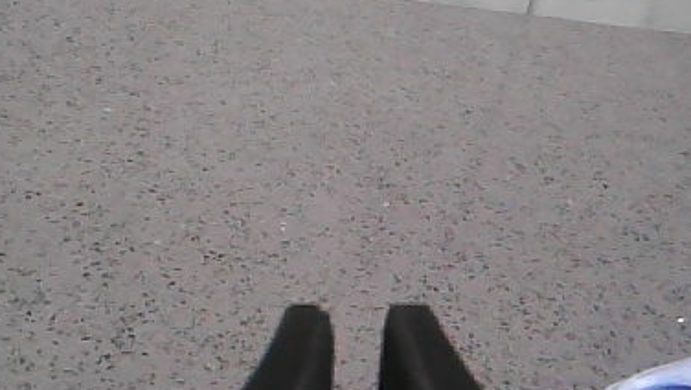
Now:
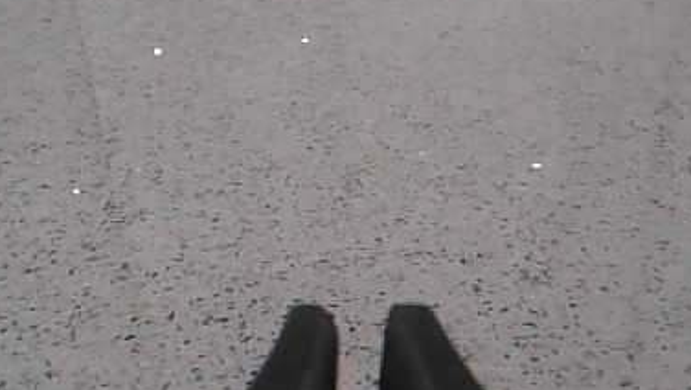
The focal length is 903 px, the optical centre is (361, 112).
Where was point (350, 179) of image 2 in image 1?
[124, 329]
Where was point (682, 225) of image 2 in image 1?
out of view
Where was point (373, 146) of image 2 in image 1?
[158, 281]
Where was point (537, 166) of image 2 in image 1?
hidden
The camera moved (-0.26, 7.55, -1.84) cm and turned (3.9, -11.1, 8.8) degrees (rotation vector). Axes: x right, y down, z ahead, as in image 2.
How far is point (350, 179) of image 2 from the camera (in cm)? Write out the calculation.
Match in image 1: (124, 329)
Lens distortion: small
With the camera's turn undone = (124, 329) rotated by (-3.9, 11.1, -8.8) degrees = (341, 409)
Parallax in y = 409 - 179 = 230 px
Pixels from centre = 409 - 112 = 297 px
Depth = (focal length · move down - pixels from centre · move ahead) / parallax = (903 · 7.55 - 297 · (-1.84)) / 230 = (6817.65 - (-546.48)) / 230 = 7364.13 / 230 = 32.0 cm
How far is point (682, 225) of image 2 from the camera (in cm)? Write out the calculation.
Match in image 1: out of view, so can't triangulate
Depth by eye ≈ 29.1 cm
